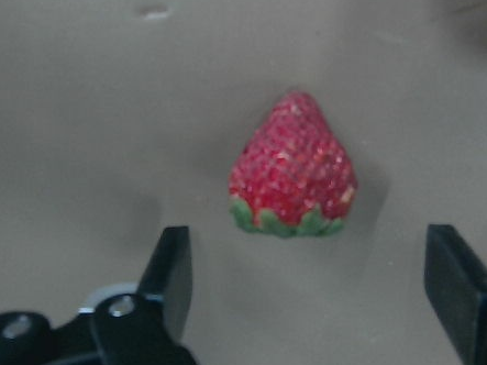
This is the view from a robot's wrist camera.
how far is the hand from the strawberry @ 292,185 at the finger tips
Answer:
4.6 centimetres
